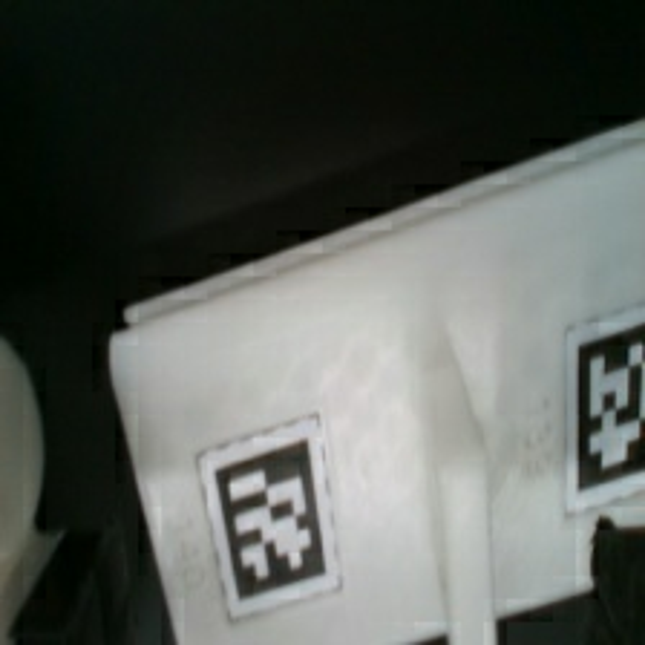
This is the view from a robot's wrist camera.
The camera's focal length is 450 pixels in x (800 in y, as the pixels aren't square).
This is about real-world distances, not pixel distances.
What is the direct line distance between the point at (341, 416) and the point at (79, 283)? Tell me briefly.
approx 59 millimeters
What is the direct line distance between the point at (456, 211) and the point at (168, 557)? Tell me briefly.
approx 72 millimeters
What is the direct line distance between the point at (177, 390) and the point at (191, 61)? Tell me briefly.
approx 36 millimeters
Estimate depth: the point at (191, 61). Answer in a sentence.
The point at (191, 61) sits about 89 millimeters away.
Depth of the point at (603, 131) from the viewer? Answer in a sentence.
The camera is 92 millimeters from the point at (603, 131).
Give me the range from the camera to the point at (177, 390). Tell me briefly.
Roughly 90 millimeters.
